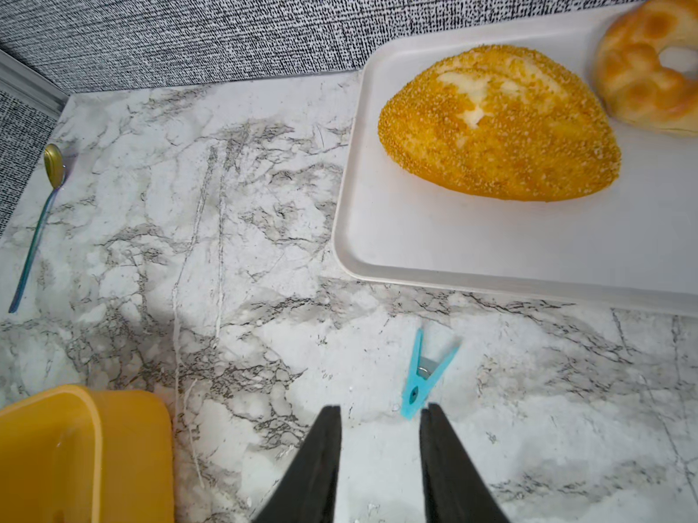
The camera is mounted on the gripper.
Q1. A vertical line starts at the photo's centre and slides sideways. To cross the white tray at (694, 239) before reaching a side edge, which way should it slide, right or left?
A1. Right

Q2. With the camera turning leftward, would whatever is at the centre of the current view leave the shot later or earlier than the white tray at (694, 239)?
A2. Later

